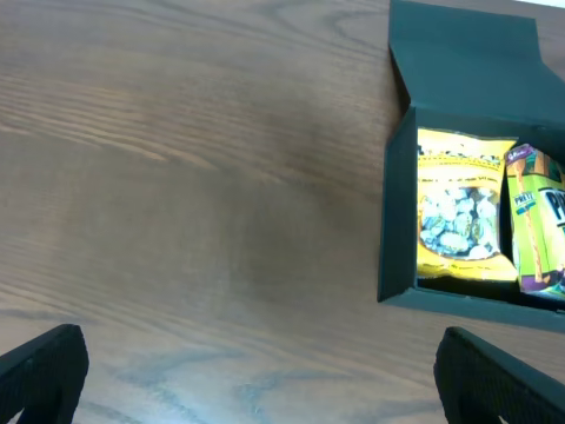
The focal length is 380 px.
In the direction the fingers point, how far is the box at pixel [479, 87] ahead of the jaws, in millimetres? 364 millimetres
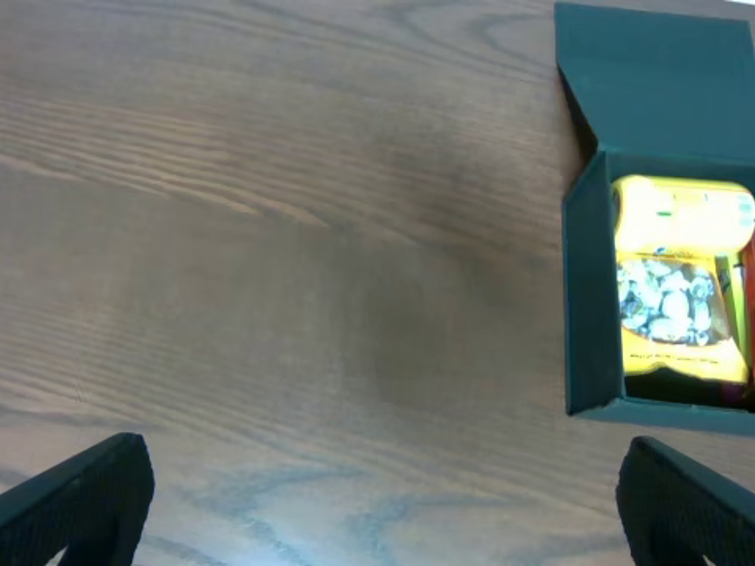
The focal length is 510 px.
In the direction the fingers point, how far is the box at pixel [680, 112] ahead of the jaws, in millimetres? 371 millimetres
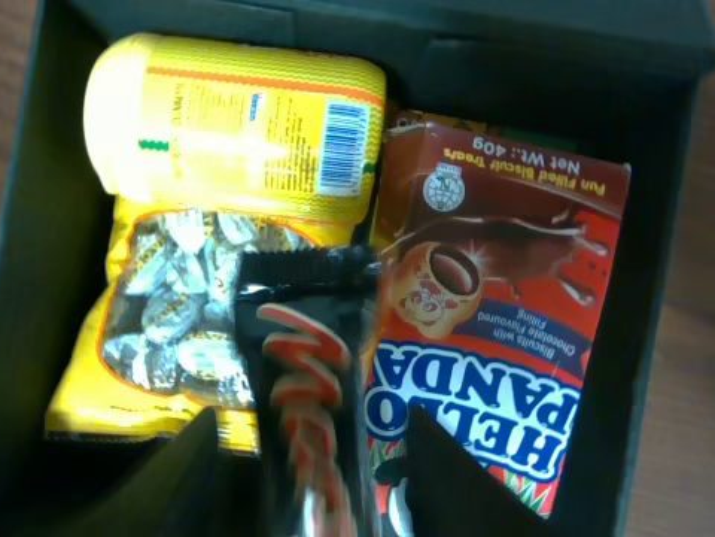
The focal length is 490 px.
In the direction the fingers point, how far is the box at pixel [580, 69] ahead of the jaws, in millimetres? 82 millimetres
